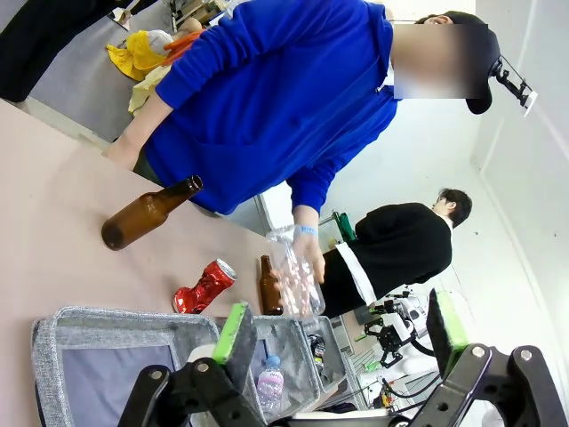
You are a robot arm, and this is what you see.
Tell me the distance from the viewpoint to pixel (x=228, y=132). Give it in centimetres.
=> Approx. 66.1 centimetres.
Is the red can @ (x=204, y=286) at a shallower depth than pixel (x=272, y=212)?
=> Yep.
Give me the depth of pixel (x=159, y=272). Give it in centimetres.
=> Approx. 56.1 centimetres.
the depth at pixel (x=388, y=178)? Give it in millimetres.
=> Approx. 3408 millimetres.
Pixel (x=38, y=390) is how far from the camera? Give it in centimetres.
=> Approx. 22.4 centimetres.
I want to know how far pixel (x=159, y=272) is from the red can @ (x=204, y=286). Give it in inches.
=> Approx. 3.9 inches.
